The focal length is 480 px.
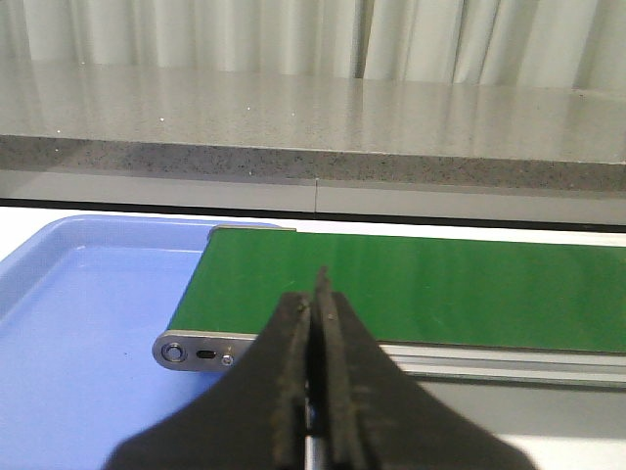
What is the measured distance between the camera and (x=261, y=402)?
0.228ft

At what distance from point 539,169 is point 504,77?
0.612 meters

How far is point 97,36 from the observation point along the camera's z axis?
1.043 metres

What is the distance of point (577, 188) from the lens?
614mm

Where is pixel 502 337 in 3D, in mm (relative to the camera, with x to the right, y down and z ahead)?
(121, 80, 311)

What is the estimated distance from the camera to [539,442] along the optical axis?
322mm

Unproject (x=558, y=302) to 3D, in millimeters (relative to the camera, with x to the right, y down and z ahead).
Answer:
(178, 64, 351)

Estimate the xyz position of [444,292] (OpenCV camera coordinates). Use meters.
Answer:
(0.097, 0.059, 0.357)

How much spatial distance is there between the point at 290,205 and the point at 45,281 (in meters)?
0.289

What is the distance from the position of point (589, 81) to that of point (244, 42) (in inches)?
31.85

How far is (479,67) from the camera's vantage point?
44.10 inches

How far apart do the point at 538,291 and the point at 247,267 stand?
0.729ft

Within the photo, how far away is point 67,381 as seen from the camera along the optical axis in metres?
0.345

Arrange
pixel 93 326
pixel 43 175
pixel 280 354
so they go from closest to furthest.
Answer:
pixel 280 354
pixel 93 326
pixel 43 175

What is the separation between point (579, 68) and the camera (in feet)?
3.685

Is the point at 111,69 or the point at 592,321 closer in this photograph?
the point at 592,321

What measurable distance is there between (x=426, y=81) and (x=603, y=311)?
83.8 centimetres

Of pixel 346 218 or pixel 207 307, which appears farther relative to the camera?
pixel 346 218

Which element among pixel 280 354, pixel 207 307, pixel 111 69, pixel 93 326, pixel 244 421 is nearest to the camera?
pixel 244 421

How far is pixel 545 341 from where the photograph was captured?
0.309 metres

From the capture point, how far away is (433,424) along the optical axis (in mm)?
65

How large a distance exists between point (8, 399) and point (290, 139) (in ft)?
1.321
